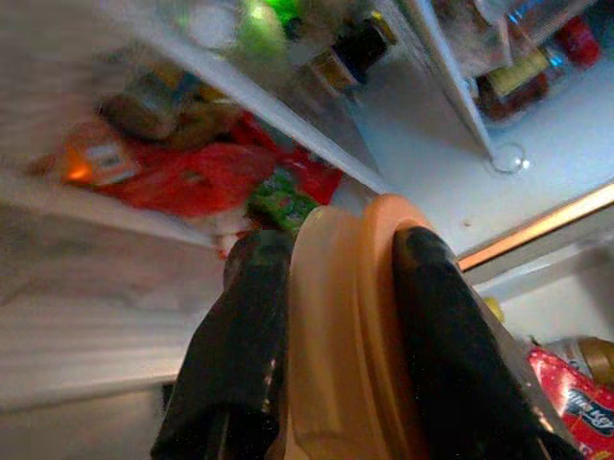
Question: Estimate the camera's range to the point at <473, 87>. A rough figure will do.
Answer: 464 mm

Question: Nearer to camera: the point at <398, 336>, or the point at <50, 402>?
Answer: The point at <398, 336>

Question: the depth at the point at <284, 220>? A rough figure will do.
Answer: 581 mm

Question: Need depth of the point at <413, 347> from the camera. A rough figure will do.
Answer: 65 mm

Question: Can you measure the point at <413, 347> to the point at <473, 87>? A rough figure will do.
Answer: 474 mm

Question: Next: the point at <380, 183> or the point at <581, 405>, which is closer to the camera?
Answer: The point at <581, 405>

